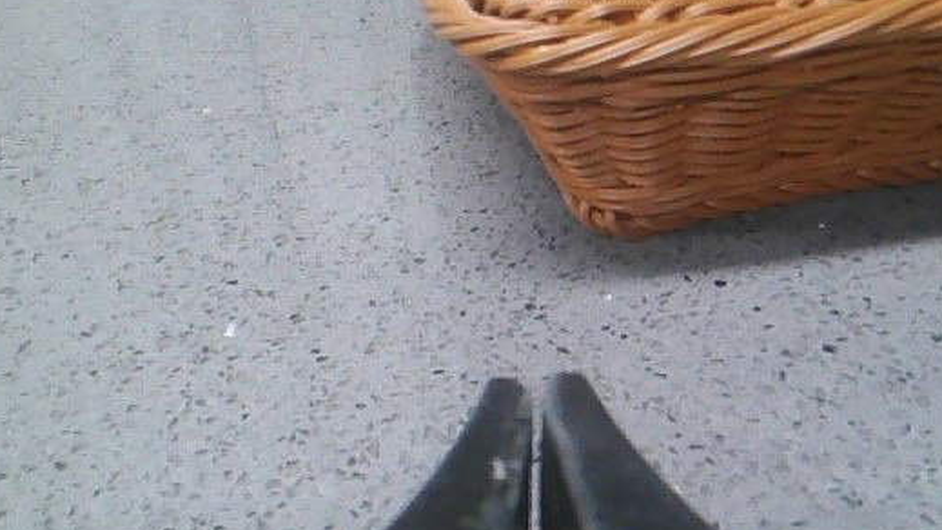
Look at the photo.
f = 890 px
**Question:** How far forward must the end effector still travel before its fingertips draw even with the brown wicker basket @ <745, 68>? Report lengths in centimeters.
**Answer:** 7.4 centimeters

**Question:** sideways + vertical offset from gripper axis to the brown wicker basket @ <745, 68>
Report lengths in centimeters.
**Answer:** right 4.3 centimeters; up 4.0 centimeters

